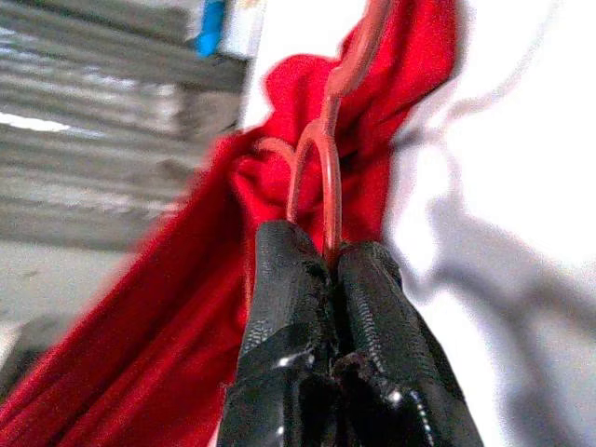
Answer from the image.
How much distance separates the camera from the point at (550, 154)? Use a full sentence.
The point at (550, 154) appears at a camera distance of 11.2 centimetres.
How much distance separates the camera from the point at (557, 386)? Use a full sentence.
The point at (557, 386) appears at a camera distance of 10.2 centimetres.
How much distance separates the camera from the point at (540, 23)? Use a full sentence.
The point at (540, 23) appears at a camera distance of 12.0 centimetres.
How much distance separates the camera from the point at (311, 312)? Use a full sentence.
The point at (311, 312) appears at a camera distance of 6.4 centimetres.
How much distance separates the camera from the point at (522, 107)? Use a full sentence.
The point at (522, 107) appears at a camera distance of 12.3 centimetres.
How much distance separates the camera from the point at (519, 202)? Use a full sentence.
The point at (519, 202) appears at a camera distance of 12.0 centimetres.
